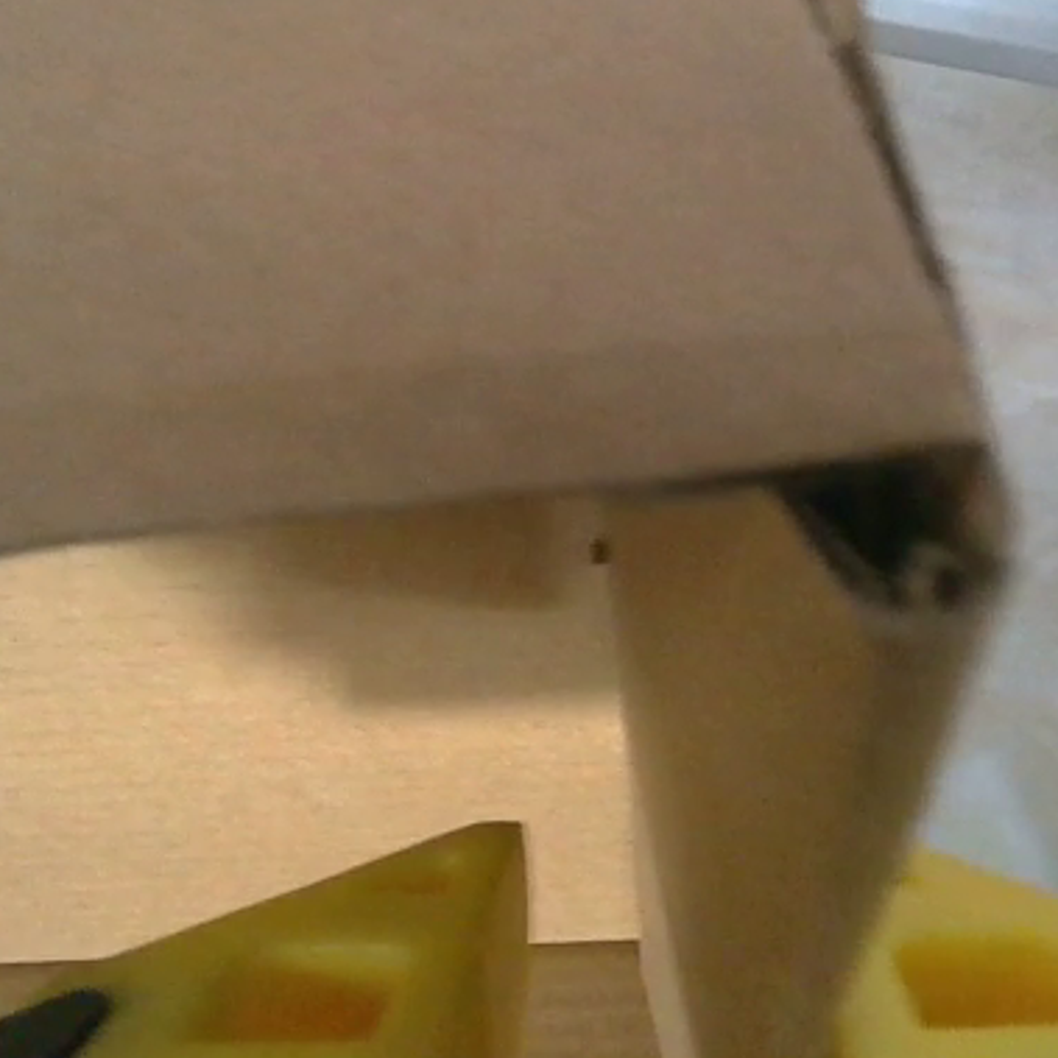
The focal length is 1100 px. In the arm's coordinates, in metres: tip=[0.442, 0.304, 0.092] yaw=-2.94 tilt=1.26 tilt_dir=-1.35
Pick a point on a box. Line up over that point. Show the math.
Box: at (358, 375)
Spot straight below the gripper: (641, 878)
Error right in the picture: about -0.007 m
Error up in the picture: about -0.009 m, ignoring height (the point only appears above the landing spot because of the viewpoint)
Picture right, in the arm's axes = (cos(yaw), sin(yaw)) = (cos(-2.94), sin(-2.94)) = (-0.980, -0.200)
Picture up, in the arm's axes = (-sin(yaw), cos(yaw)) = (0.200, -0.980)
Move = error right * picture right + error up * picture up = -0.007 * (-0.980, -0.200) + (-0.009) * (0.200, -0.980) = (0.005, 0.010) m
New position = tip + move = (0.442, 0.304) + (0.005, 0.010) = (0.447, 0.314) m
Distance to move = sqrt(0.005^2 + 0.010^2) = 0.011 m
Lined up already (within 0.02 m)? 0.011 < 0.02, so yes
